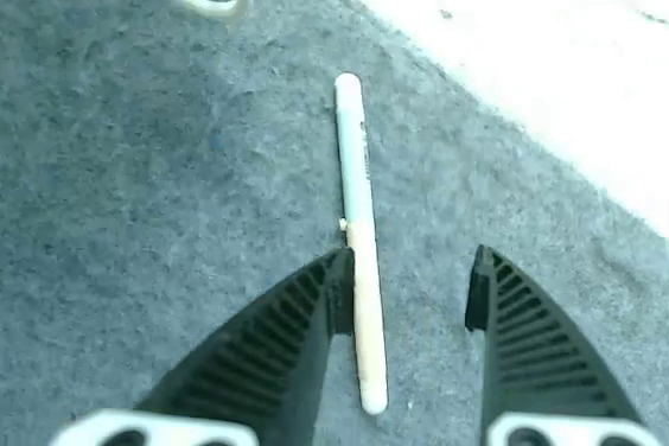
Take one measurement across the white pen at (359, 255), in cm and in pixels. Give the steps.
Physical size ≈ 14.6 cm
Edge pixels: (343, 74), (374, 414)
Apparent size = √((374 - 343)² + (414 - 74)²) = 341 px
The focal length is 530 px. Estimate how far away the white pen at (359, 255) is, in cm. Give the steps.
Depth = focal length · physical size / apparent size = 530 · 14.6 / 341 = 22.7 cm
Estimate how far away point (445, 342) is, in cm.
23.4
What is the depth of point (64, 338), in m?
0.216
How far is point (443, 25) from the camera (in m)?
0.243
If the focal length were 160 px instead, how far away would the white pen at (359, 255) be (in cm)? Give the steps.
Depth = focal length · physical size / apparent size = 160 · 14.6 / 341 = 6.9 cm
